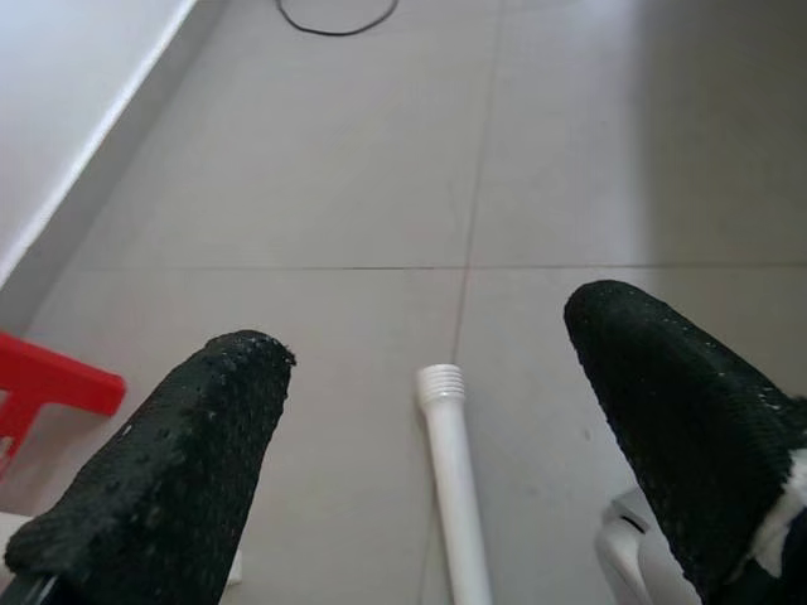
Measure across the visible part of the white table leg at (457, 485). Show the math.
Real span ~ 4.1 cm
Edges: (435, 488), (473, 483)
Span in the image = sqrt((473 - 435)**2 + (488 - 483)**2) = 38 px
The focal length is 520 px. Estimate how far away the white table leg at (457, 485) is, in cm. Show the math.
Distance from the camera = focal length * real span / span in the image = 520 * 4.1 / 38 = 56.1 cm
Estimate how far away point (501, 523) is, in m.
0.508
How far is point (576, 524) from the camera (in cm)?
49.1
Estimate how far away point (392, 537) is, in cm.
53.5
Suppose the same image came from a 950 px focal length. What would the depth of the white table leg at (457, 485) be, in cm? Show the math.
Distance from the camera = focal length * real span / span in the image = 950 * 4.1 / 38 = 102.5 cm
